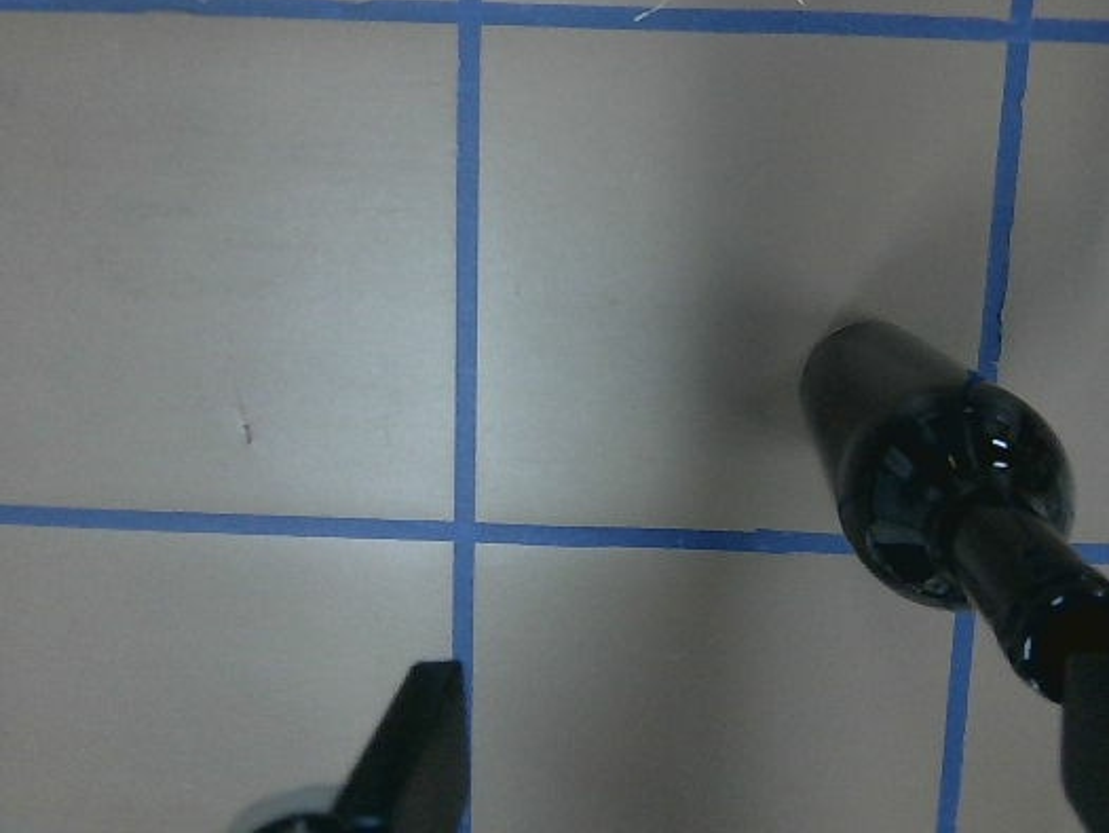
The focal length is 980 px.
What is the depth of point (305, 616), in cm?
47.6
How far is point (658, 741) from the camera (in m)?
0.484
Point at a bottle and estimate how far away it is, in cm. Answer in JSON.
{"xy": [945, 472], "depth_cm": 28.3}
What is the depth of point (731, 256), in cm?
44.6
